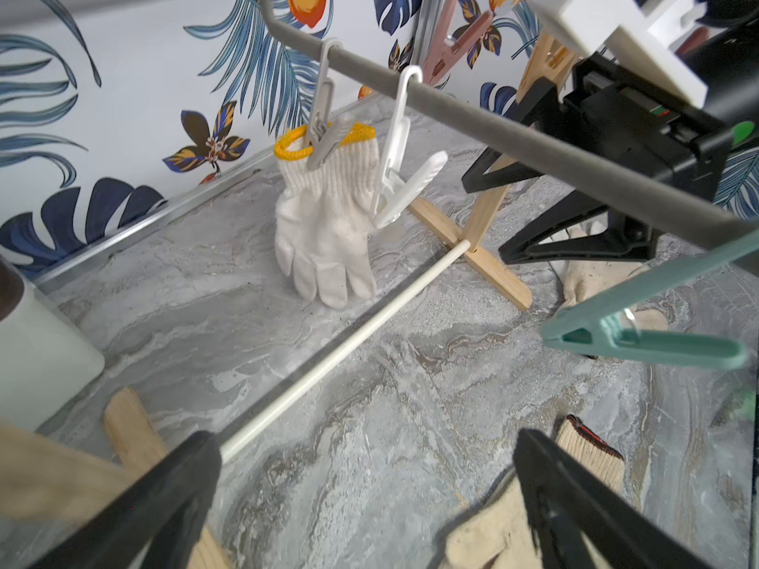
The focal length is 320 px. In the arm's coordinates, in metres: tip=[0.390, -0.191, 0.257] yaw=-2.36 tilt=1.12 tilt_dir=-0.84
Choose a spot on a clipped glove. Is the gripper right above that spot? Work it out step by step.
Clipped glove: pixel (324, 226)
Spot straight below the gripper: (340, 499)
Error right in the picture ~ -0.031 m
Error up in the picture ~ 0.193 m
Picture right, in the arm's axes = (cos(yaw), sin(yaw)) = (cos(-2.36), sin(-2.36)) = (-0.710, -0.704)
Picture up, in the arm's axes = (-sin(yaw), cos(yaw)) = (0.704, -0.710)
Move = error right * picture right + error up * picture up = -0.031 * (-0.710, -0.704) + 0.193 * (0.704, -0.710) = (0.158, -0.115) m
Goal = tip + move = (0.390, -0.191) + (0.158, -0.115) = (0.548, -0.306) m
Distance to move = sqrt(0.158**2 + (-0.115)**2) = 0.195 m
Lined up (within 0.02 m)? 0.195 >= 0.02, so no
